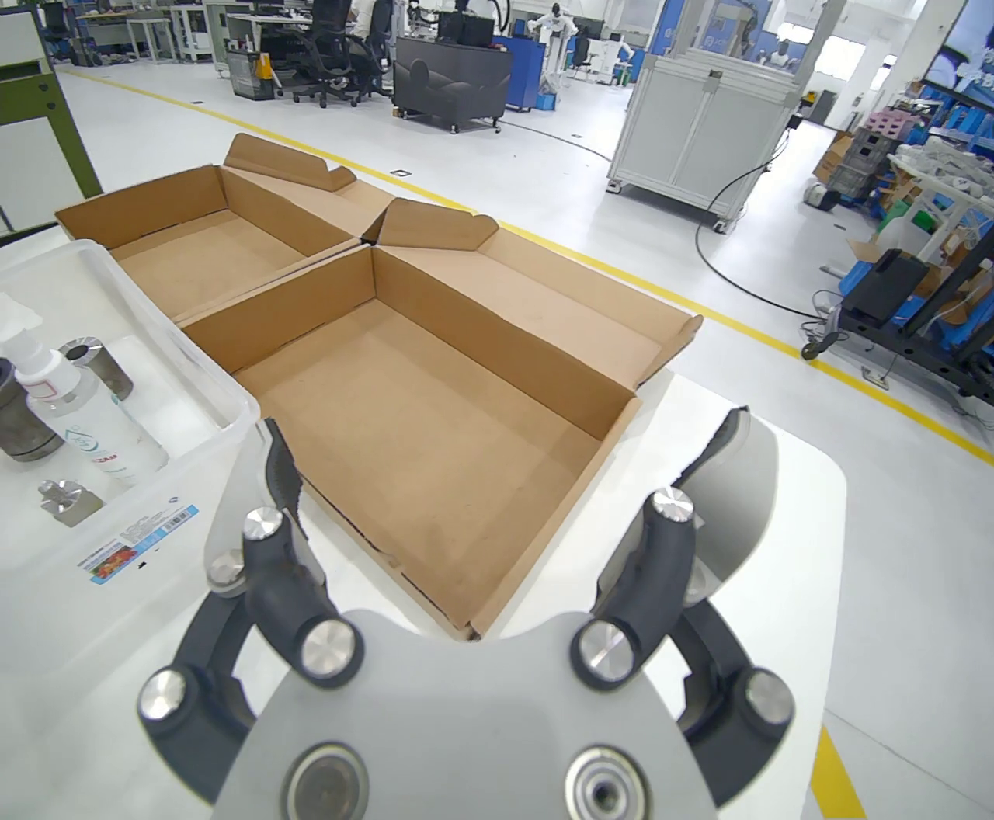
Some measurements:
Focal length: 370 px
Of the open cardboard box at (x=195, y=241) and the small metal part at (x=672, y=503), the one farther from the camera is the open cardboard box.
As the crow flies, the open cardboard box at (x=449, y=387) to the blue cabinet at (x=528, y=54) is 483.7 cm.
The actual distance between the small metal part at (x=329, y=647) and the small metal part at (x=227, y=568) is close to 4.1 cm.
